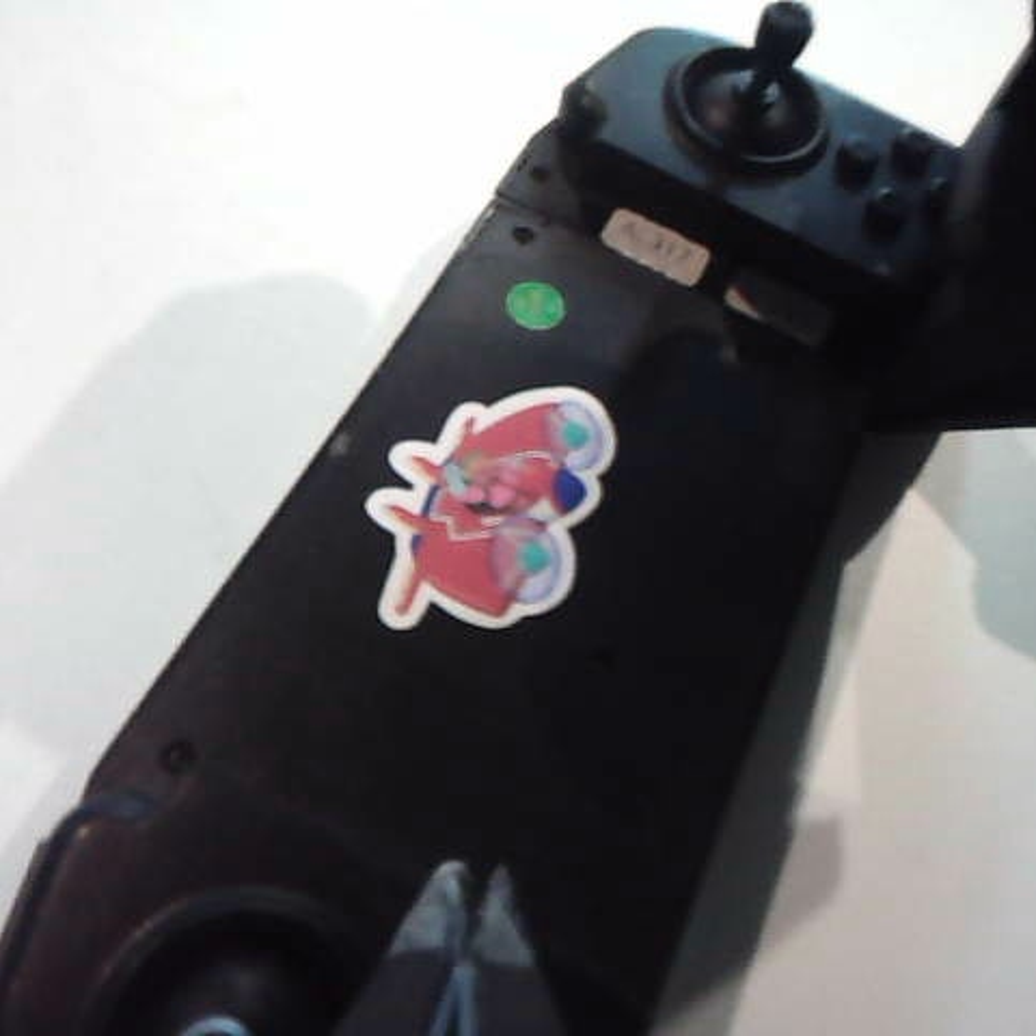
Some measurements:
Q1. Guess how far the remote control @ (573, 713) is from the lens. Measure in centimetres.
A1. 14.4 centimetres.

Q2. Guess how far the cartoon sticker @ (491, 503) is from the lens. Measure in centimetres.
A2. 15.5 centimetres.

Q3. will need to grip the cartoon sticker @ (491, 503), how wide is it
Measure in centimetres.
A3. 3.6 centimetres.

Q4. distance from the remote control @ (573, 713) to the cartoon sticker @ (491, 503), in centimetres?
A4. 3.5 centimetres.

